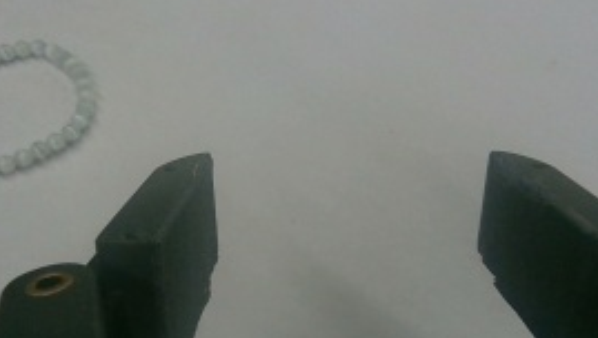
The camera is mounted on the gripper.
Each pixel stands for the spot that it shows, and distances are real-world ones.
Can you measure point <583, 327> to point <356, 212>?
9.1 cm
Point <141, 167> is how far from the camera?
16.5 cm
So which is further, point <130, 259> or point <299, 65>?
point <299, 65>
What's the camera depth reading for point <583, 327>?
7.4 cm
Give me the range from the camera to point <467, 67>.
20.0 cm
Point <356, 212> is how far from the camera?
16.0 cm
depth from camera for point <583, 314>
7.4 cm
